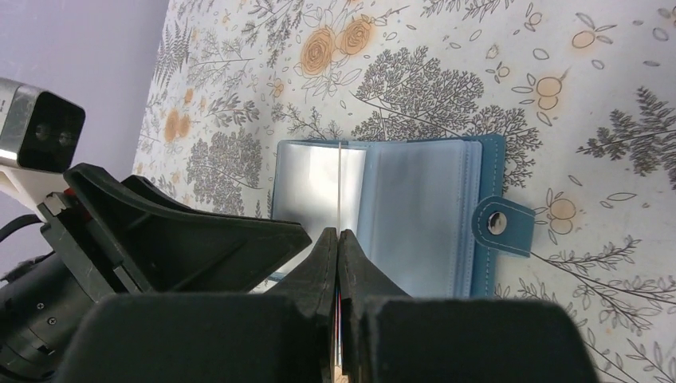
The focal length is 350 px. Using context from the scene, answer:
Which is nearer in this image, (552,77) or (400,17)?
(552,77)

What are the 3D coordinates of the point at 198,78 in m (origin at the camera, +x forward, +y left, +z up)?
(0.425, 0.177, 0.145)

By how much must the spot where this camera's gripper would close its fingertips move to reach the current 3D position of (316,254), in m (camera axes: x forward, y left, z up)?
(-0.038, 0.007, -0.001)

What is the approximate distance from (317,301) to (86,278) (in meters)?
0.15

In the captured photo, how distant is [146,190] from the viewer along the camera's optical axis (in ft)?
0.71

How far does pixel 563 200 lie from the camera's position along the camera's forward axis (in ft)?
0.52

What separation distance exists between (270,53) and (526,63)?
0.757 feet

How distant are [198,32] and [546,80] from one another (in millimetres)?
420

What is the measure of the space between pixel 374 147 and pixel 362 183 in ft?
0.08

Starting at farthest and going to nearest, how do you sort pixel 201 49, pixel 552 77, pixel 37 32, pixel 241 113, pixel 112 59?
pixel 112 59
pixel 37 32
pixel 201 49
pixel 241 113
pixel 552 77

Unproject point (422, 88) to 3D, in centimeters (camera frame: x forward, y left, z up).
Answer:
(21.3, -5.1, 6.6)

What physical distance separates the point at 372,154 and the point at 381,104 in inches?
1.47

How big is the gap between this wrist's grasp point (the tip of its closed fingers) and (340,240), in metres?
0.02

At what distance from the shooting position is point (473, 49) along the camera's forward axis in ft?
0.64

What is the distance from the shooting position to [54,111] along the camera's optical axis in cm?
18.6

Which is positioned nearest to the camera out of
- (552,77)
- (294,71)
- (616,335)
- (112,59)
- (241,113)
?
(616,335)

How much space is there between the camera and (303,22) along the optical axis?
0.30 meters

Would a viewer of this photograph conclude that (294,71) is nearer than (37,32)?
Yes

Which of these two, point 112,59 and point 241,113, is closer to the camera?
point 241,113

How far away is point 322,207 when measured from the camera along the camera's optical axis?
0.739ft

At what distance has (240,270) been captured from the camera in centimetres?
18.9

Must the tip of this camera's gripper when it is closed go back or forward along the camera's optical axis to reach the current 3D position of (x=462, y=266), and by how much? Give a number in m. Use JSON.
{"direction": "forward", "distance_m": 0.027}

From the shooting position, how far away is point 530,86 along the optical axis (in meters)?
0.17

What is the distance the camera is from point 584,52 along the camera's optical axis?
0.518 ft

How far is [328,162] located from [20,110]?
0.16m

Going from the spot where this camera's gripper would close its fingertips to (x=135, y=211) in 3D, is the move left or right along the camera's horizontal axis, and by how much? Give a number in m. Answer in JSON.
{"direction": "left", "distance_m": 0.105}

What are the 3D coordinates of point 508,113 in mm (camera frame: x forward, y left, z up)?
(178, -87, 42)
